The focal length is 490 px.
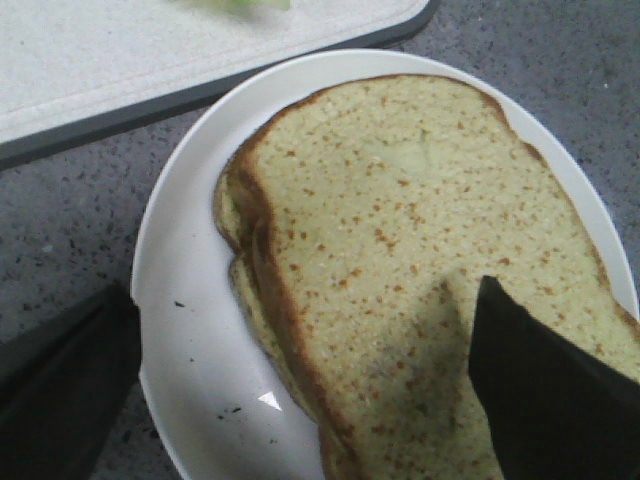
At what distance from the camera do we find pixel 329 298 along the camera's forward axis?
13.4 cm

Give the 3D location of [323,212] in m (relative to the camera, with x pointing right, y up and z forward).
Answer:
(0.001, 0.002, 0.141)

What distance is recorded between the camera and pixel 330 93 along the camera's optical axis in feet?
0.507

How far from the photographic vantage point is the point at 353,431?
0.419 ft

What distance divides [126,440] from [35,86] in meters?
0.115

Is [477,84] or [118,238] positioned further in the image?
[477,84]

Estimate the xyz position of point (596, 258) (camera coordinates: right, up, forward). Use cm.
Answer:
(9.3, -1.4, 16.6)

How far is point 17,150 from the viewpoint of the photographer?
0.507 ft

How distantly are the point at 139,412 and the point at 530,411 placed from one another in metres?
0.112

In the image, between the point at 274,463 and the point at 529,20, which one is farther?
the point at 529,20

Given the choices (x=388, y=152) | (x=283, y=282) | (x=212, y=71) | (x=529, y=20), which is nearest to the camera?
(x=283, y=282)

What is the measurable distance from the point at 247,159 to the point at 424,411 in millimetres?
85

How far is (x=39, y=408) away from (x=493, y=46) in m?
0.237

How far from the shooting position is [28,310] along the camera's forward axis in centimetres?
14.7

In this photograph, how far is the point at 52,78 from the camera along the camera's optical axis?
0.540ft

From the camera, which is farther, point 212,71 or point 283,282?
point 212,71

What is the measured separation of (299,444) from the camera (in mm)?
154

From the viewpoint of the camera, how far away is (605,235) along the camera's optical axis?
0.657ft

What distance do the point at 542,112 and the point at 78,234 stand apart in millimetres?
206

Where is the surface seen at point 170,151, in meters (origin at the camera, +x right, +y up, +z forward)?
(-0.053, 0.023, 0.174)

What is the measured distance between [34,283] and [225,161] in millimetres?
69

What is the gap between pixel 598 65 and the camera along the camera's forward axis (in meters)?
0.258

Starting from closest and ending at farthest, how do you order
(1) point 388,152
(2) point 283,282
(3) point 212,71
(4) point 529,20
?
(2) point 283,282 → (1) point 388,152 → (3) point 212,71 → (4) point 529,20
